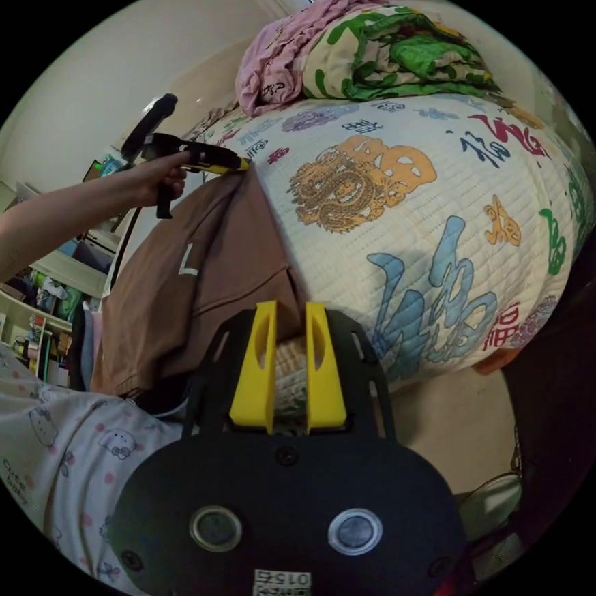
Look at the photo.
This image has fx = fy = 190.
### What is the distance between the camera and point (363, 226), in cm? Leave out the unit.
21

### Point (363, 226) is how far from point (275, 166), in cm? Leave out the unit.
24

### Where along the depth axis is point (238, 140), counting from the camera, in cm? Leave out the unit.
51

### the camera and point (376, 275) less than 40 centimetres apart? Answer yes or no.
yes

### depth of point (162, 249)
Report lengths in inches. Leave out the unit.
13

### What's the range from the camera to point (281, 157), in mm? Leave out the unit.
334

